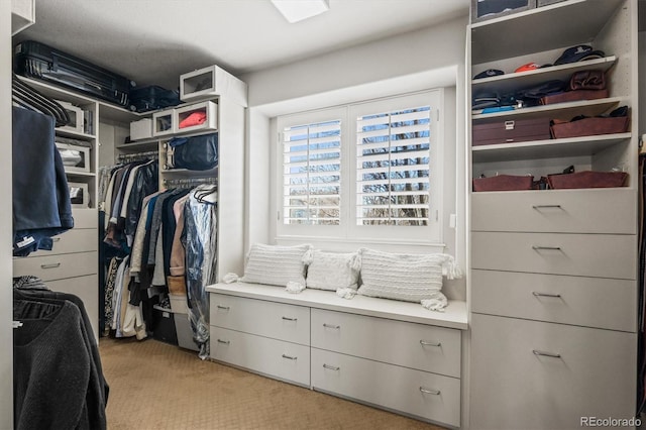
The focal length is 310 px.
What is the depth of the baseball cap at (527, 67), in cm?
167.3
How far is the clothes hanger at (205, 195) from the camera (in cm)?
258.0
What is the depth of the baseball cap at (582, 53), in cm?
159.4
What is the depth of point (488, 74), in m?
1.740
